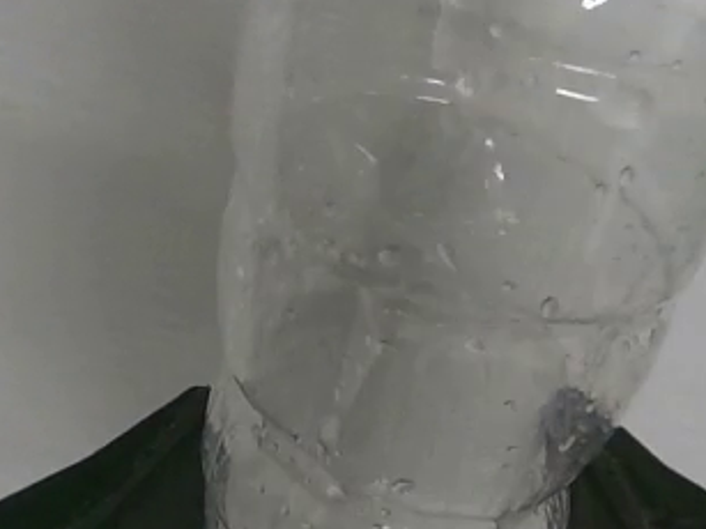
In this image, the depth of point (421, 488) is roughly fourteen centimetres.
distance from point (102, 307) to point (421, 488) is roughly nine centimetres
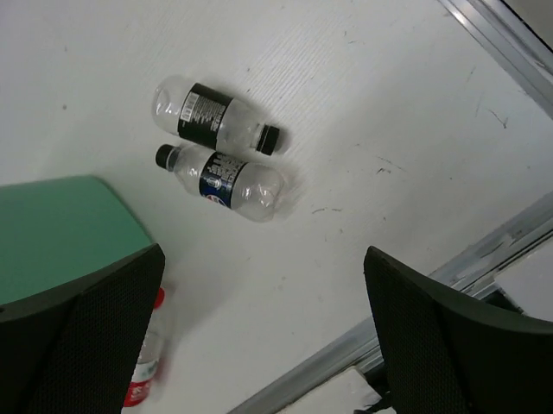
In this image, the depth of point (52, 205) is roughly thirty-seven centimetres.
distance from point (300, 67) to point (473, 371) is roughly thirty-five centimetres
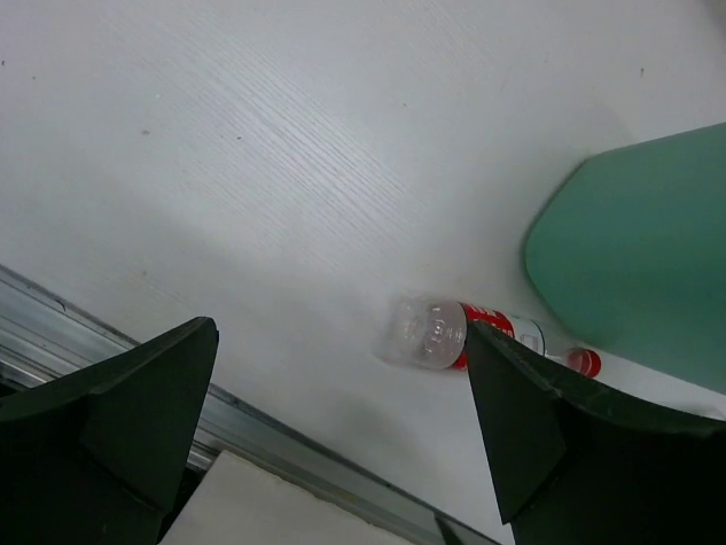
In this image, the depth of point (635, 74) is roughly fifty centimetres.
distance from point (356, 370) to point (489, 269) is roughly seventeen centimetres
